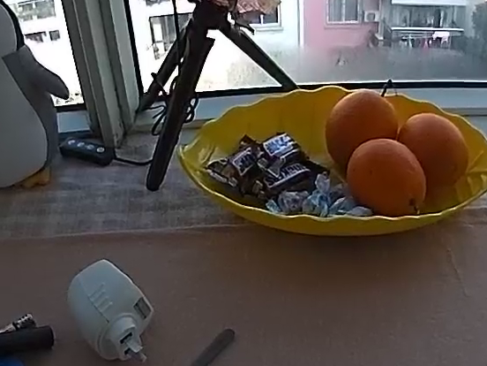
For the white charger at (109, 309) and the black tripod leg at (198, 41), whose distance to the camera is larger?
=> the black tripod leg
Looking at the white charger at (109, 309), how wide is it?
=> 5.0 cm
